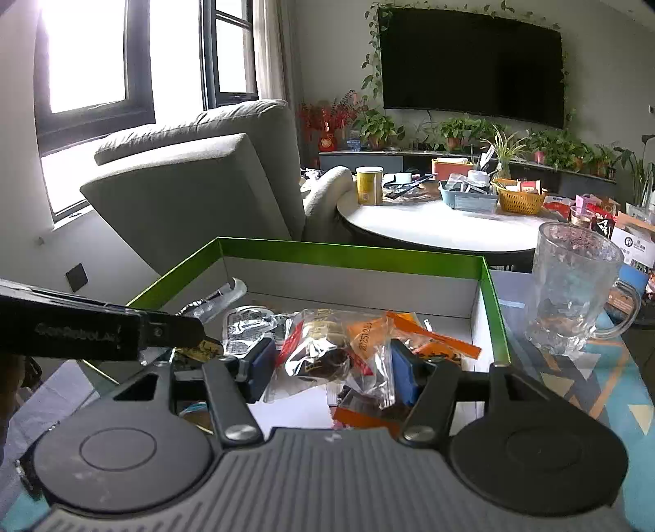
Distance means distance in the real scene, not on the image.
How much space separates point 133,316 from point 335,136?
251.5 cm

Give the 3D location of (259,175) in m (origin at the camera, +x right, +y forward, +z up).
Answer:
(-0.141, 0.570, 0.193)

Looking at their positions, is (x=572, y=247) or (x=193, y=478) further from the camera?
(x=572, y=247)

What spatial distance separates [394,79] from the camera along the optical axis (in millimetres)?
2046

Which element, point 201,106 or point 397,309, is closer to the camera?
point 397,309

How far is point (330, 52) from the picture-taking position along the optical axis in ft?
6.712

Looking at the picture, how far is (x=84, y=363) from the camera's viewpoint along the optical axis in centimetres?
14.8

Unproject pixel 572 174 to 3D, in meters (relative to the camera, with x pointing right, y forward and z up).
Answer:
(1.968, 1.799, 0.805)

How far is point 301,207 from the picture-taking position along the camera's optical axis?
2.445ft

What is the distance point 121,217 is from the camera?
2.240 feet

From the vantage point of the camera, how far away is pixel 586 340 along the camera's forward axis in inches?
8.64

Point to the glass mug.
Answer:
[573,286]

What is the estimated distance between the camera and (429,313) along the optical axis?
0.282m

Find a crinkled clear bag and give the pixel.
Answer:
[328,352]

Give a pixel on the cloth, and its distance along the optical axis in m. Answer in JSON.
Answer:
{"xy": [573, 389], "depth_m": 0.177}

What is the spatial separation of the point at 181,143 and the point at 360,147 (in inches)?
77.37

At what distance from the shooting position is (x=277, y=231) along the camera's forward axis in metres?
0.684

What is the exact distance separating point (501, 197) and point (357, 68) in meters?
1.921

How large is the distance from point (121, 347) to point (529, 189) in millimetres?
1045

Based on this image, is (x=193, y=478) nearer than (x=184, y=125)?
Yes
